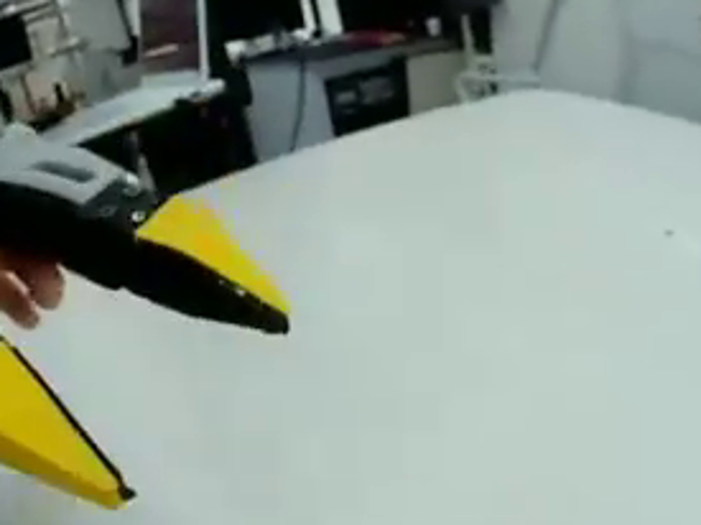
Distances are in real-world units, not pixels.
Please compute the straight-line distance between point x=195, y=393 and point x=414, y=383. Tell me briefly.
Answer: 125 millimeters or so.
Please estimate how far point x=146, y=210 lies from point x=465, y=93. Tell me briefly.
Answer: Straight line: 2349 millimeters.
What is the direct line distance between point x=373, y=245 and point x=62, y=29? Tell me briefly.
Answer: Estimated: 5398 millimeters.
